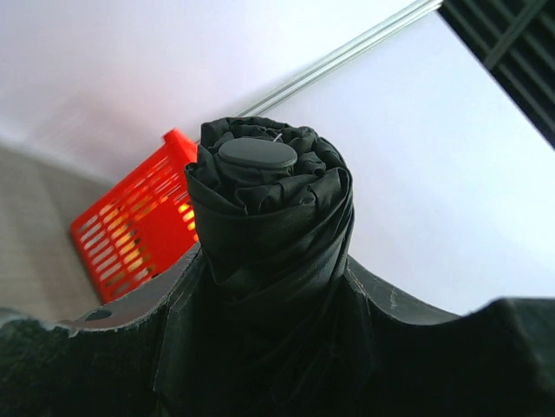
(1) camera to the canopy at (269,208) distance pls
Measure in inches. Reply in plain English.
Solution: From the lens, the canopy at (269,208) is about 4 in away.
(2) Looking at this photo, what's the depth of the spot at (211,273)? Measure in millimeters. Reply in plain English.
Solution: The range from the camera to the spot at (211,273) is 113 mm.
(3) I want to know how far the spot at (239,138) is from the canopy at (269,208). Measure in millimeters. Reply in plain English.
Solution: The canopy at (269,208) lies at a distance from the spot at (239,138) of about 31 mm.
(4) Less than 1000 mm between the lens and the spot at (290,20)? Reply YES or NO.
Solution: YES.
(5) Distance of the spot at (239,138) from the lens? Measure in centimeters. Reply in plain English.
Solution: From the lens, the spot at (239,138) is about 11 cm away.
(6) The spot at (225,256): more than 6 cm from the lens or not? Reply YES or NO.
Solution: YES.
